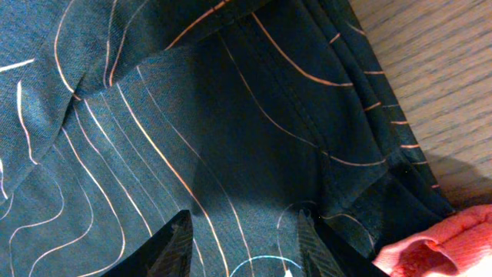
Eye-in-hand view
### I'm teleoperating. How do I nudge the gripper in its own frame to get to the patterned cloth at 207,107?
1.3 cm left, 4.3 cm up, 1.5 cm forward

